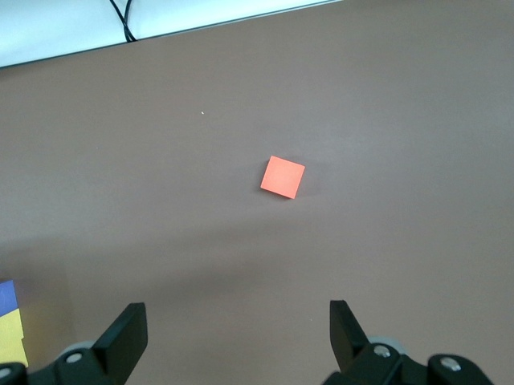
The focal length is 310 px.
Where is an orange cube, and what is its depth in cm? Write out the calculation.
Pixel: (283, 176)
Endpoints: (264, 171), (300, 183)
Size in the image = sqrt((300 - 264)**2 + (183 - 171)**2) = 38 px
Actual size ~ 6.5 cm
Distance from the camera = focal length * actual size / size in the image = 310 * 6.5 / 38 = 53.0 cm
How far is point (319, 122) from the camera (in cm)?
59.2
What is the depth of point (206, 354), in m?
0.610
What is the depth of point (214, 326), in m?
0.608
